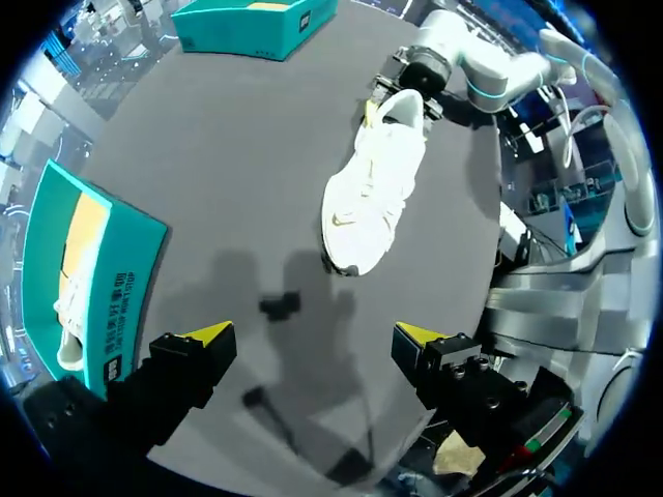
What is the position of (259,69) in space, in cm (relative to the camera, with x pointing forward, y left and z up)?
(33.1, 13.5, 37.1)

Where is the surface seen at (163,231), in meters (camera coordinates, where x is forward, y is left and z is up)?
(0.273, 0.249, 0.025)

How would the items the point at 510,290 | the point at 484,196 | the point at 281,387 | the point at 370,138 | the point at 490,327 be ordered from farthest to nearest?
the point at 490,327, the point at 510,290, the point at 484,196, the point at 281,387, the point at 370,138

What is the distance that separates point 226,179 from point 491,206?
0.553 meters

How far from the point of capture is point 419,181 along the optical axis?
14.35 inches

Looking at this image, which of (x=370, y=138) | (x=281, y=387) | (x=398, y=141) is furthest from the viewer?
(x=281, y=387)

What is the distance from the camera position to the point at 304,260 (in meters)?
0.318

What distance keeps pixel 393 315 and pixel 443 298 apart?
11.1 centimetres

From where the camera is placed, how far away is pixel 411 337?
0.084m

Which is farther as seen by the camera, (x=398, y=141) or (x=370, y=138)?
(x=370, y=138)

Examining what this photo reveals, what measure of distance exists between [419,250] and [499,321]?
56.1 centimetres

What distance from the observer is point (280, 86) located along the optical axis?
0.335 meters

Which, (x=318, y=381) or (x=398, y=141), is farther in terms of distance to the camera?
(x=318, y=381)

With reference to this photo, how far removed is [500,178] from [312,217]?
512 millimetres

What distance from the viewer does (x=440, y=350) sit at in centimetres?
6.5

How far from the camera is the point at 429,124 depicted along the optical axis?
304 millimetres

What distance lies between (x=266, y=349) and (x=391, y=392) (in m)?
0.238

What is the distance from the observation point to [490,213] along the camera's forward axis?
39.6 cm

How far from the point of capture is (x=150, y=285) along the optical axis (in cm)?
26.9

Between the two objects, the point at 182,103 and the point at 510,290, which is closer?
the point at 182,103

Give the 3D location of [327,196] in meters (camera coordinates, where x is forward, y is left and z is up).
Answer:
(0.318, -0.005, 0.076)

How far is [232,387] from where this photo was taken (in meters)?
0.280

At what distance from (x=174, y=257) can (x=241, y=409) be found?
0.275 metres
